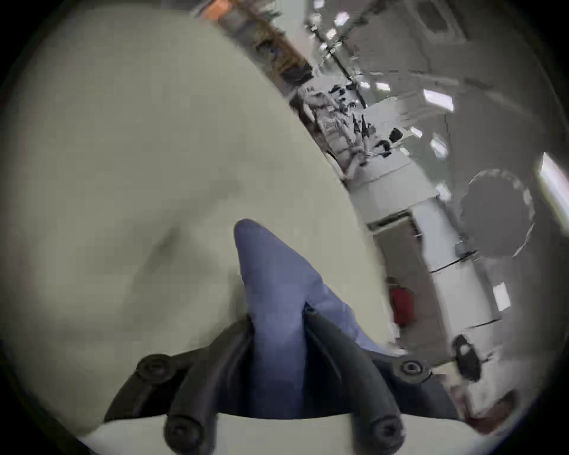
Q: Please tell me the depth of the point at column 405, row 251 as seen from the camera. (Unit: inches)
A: around 41.0 inches
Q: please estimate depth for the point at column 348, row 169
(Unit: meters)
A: around 2.507 meters
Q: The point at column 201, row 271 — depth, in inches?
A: around 5.5 inches
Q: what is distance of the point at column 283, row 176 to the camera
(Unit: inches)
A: around 14.4 inches
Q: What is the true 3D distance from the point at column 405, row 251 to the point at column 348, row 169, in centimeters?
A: around 185.4 centimeters
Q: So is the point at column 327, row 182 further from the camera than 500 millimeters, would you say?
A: yes
